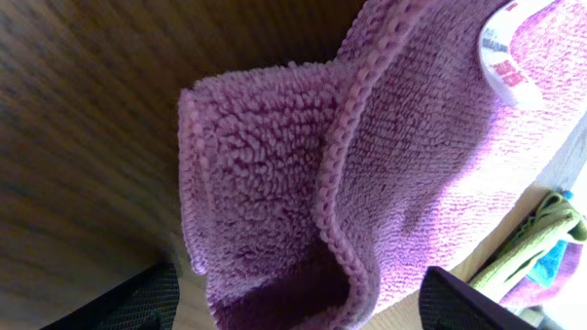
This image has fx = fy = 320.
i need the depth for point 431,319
8.6 cm.

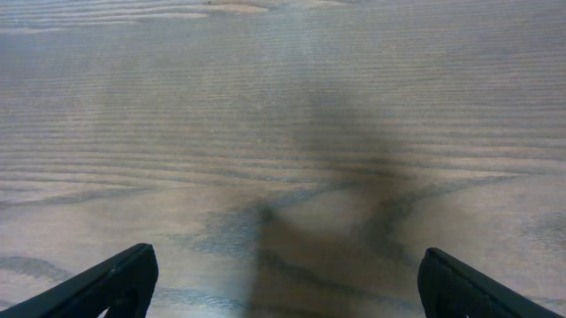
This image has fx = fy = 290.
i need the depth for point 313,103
22.6 cm.

